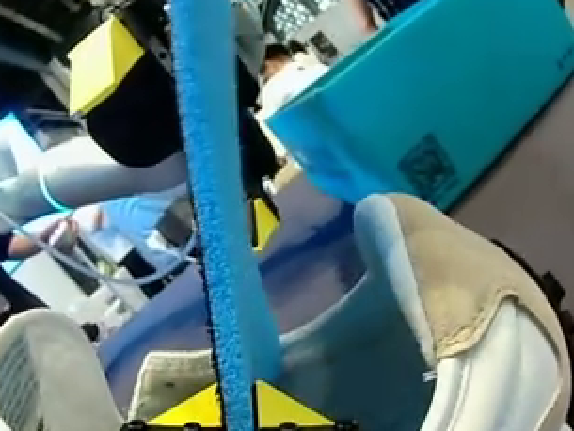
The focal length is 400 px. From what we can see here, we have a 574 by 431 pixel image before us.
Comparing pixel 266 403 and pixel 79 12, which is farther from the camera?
pixel 79 12

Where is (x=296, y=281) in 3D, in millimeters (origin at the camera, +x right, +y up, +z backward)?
(10, -70, -417)

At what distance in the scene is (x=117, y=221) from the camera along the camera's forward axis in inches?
123.39

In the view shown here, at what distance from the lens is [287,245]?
53.5 centimetres

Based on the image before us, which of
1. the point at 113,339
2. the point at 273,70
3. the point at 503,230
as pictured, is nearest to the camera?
the point at 503,230

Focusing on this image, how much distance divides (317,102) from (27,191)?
0.462 meters

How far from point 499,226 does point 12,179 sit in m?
0.630

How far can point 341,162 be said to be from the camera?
1.197 feet

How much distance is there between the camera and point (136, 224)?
3.050 meters

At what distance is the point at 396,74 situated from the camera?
28.5cm

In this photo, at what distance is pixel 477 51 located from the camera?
0.962 feet

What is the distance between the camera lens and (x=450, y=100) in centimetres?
29.6

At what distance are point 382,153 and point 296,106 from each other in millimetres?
102

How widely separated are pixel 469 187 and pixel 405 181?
65 mm

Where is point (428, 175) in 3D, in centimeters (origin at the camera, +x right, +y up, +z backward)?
(11.4, 3.2, -30.4)

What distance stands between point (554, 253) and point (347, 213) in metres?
0.297

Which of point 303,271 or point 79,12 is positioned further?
point 79,12

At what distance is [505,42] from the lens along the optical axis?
0.296m

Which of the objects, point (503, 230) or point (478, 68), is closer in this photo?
point (503, 230)

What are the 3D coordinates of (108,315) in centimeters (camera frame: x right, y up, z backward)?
(-199.0, -111.2, -401.6)

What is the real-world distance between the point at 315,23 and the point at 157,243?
581.5 cm

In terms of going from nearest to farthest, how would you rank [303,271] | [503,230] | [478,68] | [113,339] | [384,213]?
[384,213]
[503,230]
[478,68]
[303,271]
[113,339]

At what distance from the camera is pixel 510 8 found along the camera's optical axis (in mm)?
292
